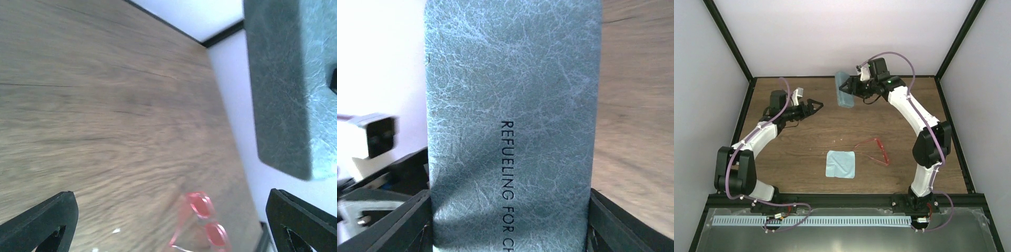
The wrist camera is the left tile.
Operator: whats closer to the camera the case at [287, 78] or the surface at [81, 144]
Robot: The case at [287, 78] is the nearer one.
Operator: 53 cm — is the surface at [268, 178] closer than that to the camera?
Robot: Nope
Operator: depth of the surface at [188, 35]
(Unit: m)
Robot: The depth is 0.734 m.
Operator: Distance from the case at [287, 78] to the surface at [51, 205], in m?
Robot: Estimated: 0.156 m.
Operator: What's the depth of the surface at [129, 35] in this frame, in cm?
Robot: Approximately 43.1 cm.
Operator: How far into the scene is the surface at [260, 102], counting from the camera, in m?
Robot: 0.176 m from the camera.
